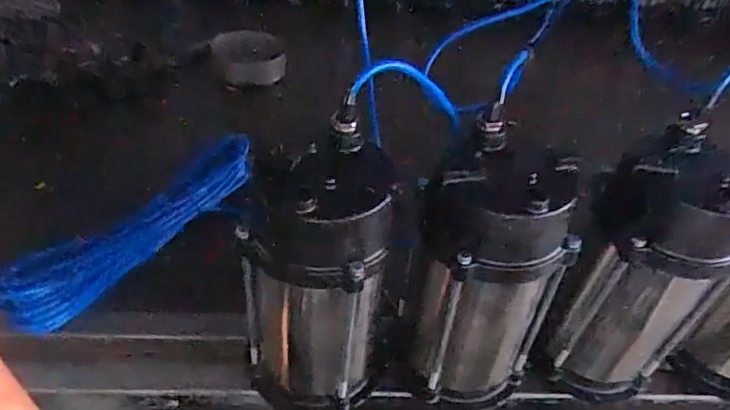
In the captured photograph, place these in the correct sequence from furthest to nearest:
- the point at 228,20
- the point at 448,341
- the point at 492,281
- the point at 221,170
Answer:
the point at 228,20 → the point at 221,170 → the point at 448,341 → the point at 492,281

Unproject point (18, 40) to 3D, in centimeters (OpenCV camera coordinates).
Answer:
(-55.6, -26.4, 91.0)

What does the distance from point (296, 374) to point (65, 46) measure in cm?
69.5

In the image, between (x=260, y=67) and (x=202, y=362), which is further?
(x=260, y=67)

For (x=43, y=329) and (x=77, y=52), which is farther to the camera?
(x=77, y=52)

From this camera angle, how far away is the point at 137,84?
99.0cm

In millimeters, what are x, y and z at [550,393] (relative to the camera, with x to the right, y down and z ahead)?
(191, 196, 592)

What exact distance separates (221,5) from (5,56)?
0.485 metres

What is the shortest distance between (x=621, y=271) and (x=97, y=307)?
1.737ft

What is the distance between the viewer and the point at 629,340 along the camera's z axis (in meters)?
0.543

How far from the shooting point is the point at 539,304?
49.5 centimetres

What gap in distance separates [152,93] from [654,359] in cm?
86.8

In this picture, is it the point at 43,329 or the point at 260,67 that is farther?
the point at 260,67

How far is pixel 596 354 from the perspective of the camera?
22.15 inches

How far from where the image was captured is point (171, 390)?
0.552 m

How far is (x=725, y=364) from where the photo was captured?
58.8cm

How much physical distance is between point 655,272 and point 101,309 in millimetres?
552

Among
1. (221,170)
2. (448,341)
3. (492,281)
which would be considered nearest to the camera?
(492,281)

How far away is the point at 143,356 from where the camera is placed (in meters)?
0.587

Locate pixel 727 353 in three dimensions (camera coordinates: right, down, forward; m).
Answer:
(0.364, 0.149, 0.585)

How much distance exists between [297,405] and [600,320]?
29.9 centimetres

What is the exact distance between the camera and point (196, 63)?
1032 millimetres

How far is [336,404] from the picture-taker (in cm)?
54.9
